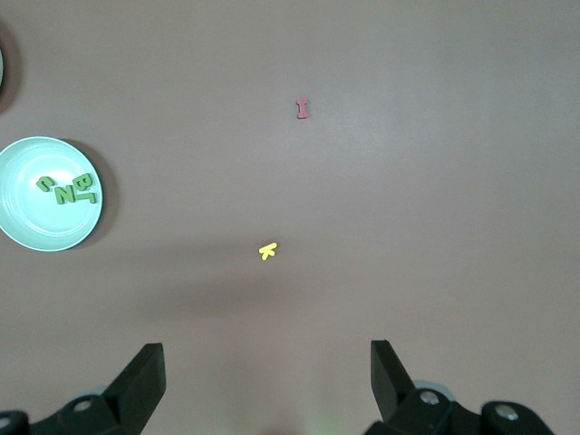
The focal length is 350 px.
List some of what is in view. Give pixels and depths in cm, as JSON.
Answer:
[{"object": "yellow letter", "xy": [265, 250], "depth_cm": 58.2}]

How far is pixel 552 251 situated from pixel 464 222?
15.7 centimetres

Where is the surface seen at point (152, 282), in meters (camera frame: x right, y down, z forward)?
(-0.237, 0.108, 0.592)

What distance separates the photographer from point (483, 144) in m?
0.538

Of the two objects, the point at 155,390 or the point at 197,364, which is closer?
the point at 155,390

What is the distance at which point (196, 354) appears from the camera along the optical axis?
0.618 m

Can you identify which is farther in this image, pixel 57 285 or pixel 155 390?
pixel 57 285

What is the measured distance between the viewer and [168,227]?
0.577 meters

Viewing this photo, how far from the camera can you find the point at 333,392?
63.3cm

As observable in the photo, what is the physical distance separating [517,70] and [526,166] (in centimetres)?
14.5

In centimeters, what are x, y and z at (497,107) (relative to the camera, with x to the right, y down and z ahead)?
(31.1, -16.9, 52.8)

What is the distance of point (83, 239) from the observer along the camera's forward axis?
0.576m

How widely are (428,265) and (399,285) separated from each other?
0.058 meters

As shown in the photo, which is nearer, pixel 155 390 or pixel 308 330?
pixel 155 390

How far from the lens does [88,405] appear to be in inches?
4.03

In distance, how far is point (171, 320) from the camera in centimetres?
60.5

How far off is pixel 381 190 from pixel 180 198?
12.69 inches

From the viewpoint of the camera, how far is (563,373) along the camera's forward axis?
609 millimetres
